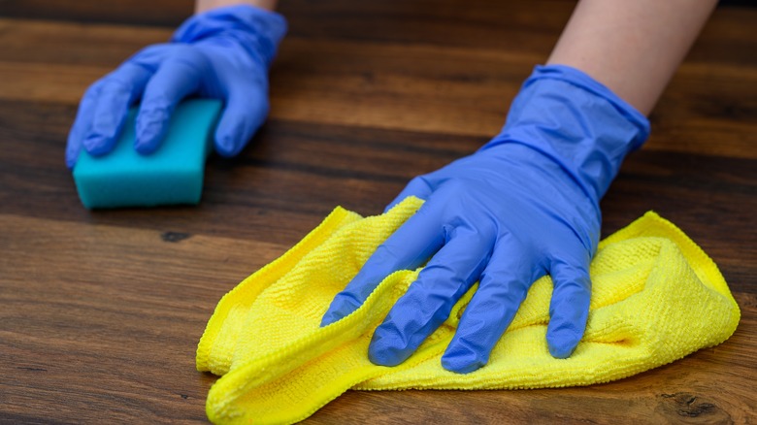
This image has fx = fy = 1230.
Is the teal sponge at column 155, row 167 more than 1.5 m from where the picture was taken?
Nope.
Is the blue rubber glove at column 505, row 225 less than 1.3 m away from where the picture was taken?
Yep.
How far from the camera would you say the glove cuff at column 574, row 125 is? No need to be exact.
0.75 m.
How far is the blue rubber glove at column 505, row 225 to the teal sponge at column 155, row 167? No need to be exact.
0.23 m.
When you look at this picture and think about how far things are from the camera, which would you say is nearer, point column 530, row 3 or point column 533, row 173?
Point column 533, row 173.
dist the glove cuff at column 574, row 125 to point column 410, row 151? No need to be exact.
0.13 m.
How far back from the lens is point column 410, row 151? No need to be exact.
0.84 m.
